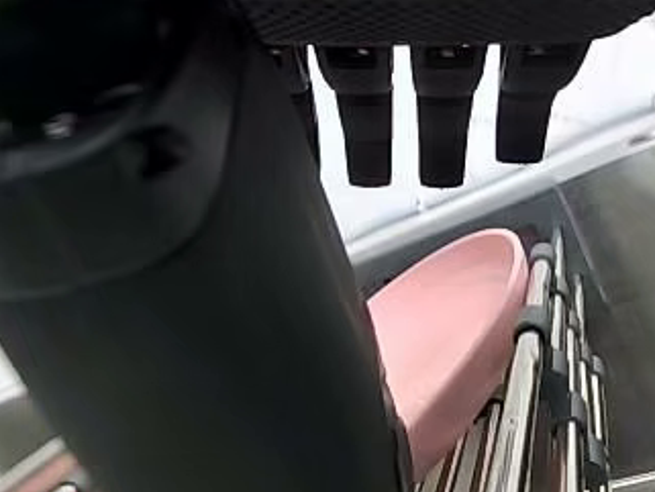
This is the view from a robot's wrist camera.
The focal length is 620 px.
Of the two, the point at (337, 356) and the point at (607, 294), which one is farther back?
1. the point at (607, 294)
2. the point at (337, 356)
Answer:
1
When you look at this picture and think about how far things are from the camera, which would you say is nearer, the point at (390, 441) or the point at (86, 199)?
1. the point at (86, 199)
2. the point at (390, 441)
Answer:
1
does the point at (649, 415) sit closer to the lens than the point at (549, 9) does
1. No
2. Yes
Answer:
1
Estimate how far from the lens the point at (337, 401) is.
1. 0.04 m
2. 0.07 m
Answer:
2
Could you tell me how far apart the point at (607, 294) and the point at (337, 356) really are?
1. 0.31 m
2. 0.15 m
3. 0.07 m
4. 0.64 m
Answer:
1
